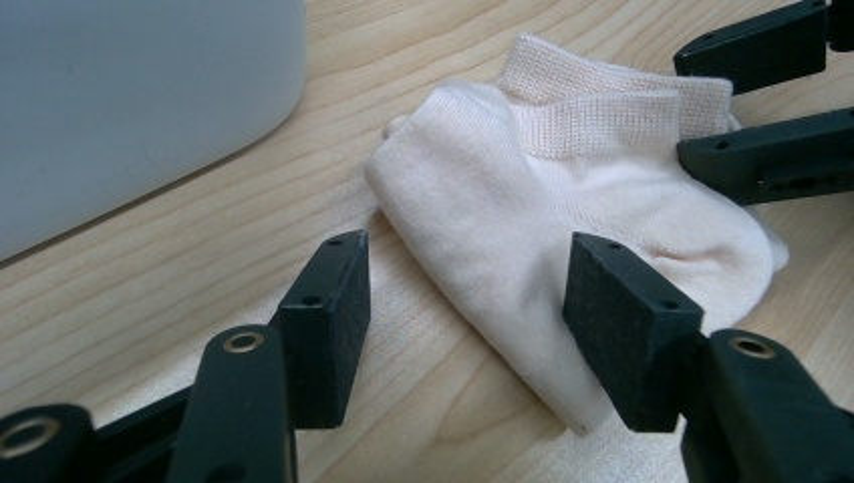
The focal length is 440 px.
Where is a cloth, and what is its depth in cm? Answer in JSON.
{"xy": [528, 157], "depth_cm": 11.1}
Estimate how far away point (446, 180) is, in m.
0.103
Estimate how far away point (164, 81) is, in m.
0.092
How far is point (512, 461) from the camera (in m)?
0.097
